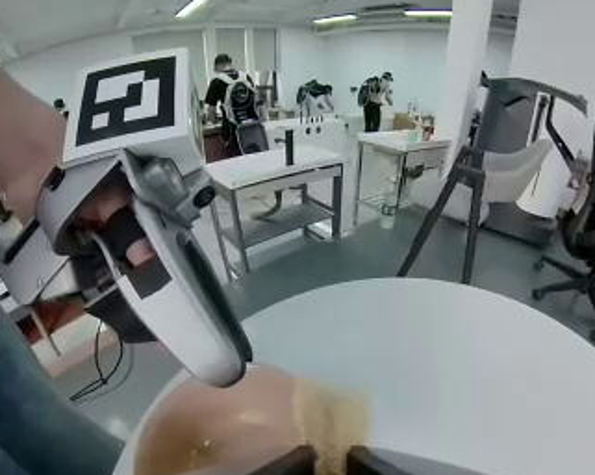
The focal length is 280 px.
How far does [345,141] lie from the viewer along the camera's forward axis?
4.729m

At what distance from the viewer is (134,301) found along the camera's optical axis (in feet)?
0.435

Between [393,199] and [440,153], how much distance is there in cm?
76.0

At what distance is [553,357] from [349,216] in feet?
6.068

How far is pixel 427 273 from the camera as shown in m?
1.390

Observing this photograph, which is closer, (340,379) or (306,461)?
(306,461)

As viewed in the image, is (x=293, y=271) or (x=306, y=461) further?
(x=293, y=271)

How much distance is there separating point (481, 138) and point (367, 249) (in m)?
1.113

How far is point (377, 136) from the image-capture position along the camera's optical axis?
86.38 inches

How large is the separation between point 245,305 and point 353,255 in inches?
26.72

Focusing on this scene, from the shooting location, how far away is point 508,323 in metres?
0.238

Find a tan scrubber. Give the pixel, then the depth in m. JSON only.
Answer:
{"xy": [336, 427], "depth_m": 0.093}

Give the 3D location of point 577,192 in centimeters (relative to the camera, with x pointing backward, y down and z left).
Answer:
(-140.1, -43.7, -184.1)

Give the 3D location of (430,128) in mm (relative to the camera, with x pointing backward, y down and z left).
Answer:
(-2180, -937, -1057)

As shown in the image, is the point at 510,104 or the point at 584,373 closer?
the point at 584,373

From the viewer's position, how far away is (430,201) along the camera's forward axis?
1.109 m

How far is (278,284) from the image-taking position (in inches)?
56.98

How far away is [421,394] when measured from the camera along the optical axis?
19.0 centimetres
